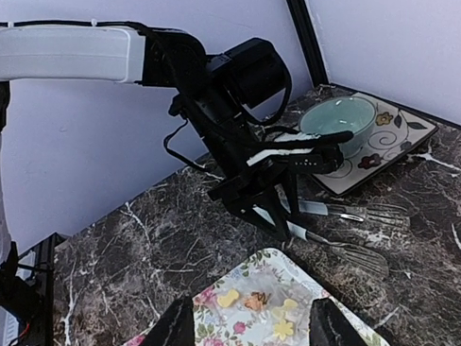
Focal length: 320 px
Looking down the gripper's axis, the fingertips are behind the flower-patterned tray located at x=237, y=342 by 0.122 meters.
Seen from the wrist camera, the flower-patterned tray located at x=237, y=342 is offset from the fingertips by 0.015 meters left.
